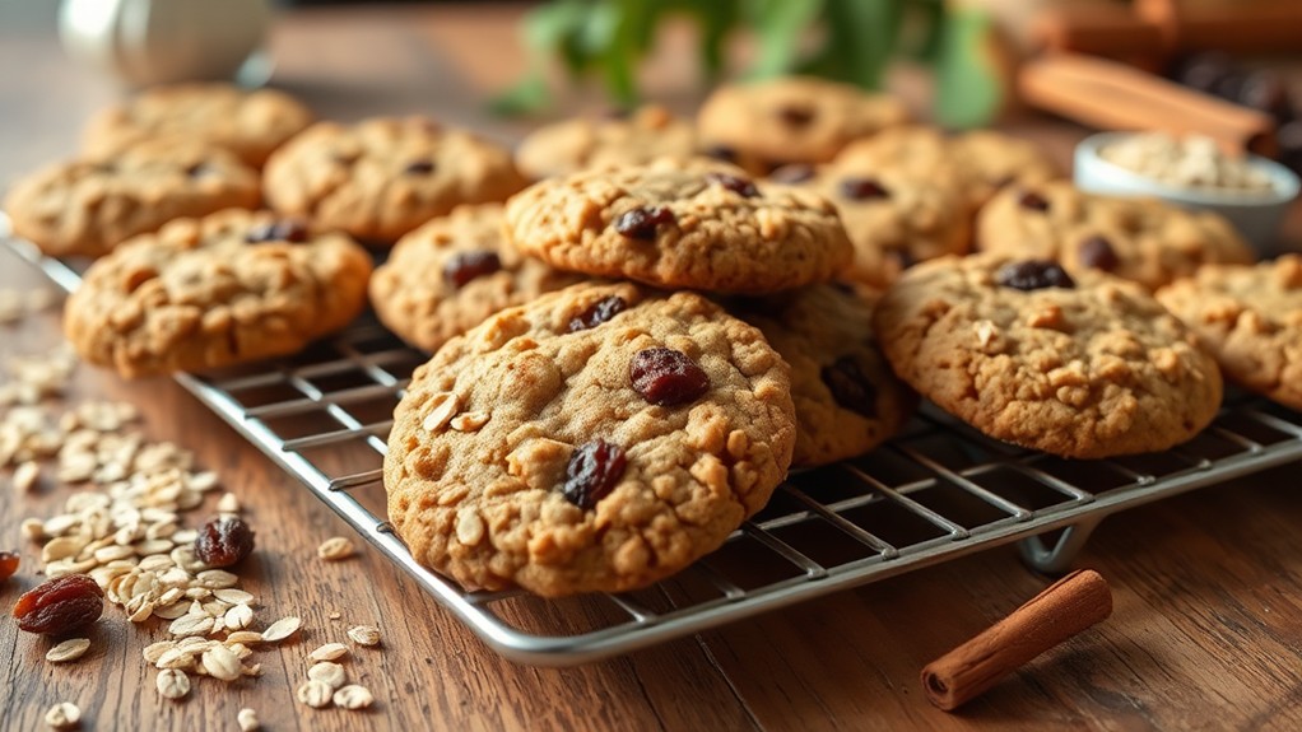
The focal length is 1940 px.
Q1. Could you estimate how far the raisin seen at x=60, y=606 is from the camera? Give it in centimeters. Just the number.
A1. 33.3

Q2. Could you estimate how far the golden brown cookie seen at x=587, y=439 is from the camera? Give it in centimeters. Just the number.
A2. 33.1

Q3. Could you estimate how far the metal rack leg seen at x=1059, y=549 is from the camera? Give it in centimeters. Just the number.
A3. 35.1

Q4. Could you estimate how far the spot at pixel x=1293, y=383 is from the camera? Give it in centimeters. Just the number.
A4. 38.1

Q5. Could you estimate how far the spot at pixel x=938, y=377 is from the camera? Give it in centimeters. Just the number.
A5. 36.4

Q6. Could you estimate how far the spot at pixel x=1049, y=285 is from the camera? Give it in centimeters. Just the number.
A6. 39.3

